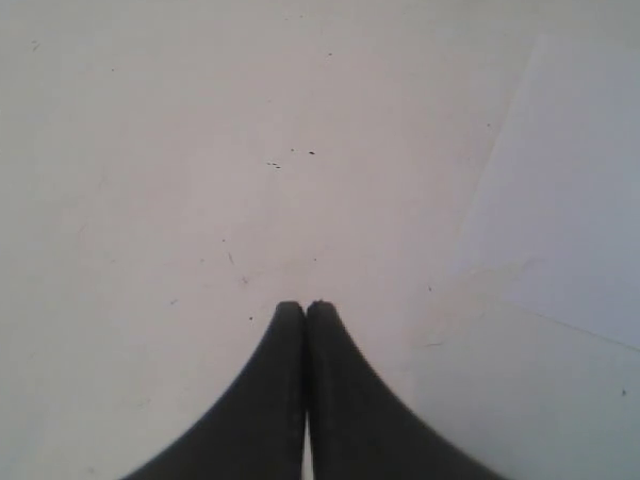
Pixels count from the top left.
> Lateral shift needed to align the end effector with the paper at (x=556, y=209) (centimetres)?
right 13
> Where along the depth axis is the paper, counting from the camera (centimetres)?
27
